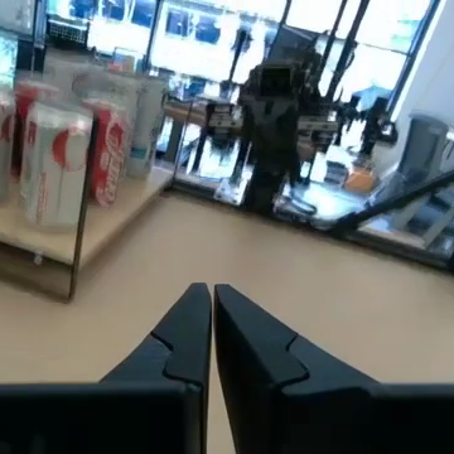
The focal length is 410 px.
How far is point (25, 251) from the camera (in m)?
0.389
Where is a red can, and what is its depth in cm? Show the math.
Location: (114, 133)
Endpoints: (107, 101), (112, 202)
Span in pixels = √((112 - 107)² + (202 - 101)²) = 101 px
Real span ≈ 11.8 cm
Depth = focal length × real span / span in pixels = 410 × 11.8 / 101 = 47.9 cm
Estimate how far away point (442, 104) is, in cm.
326.5
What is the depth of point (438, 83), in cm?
323.0
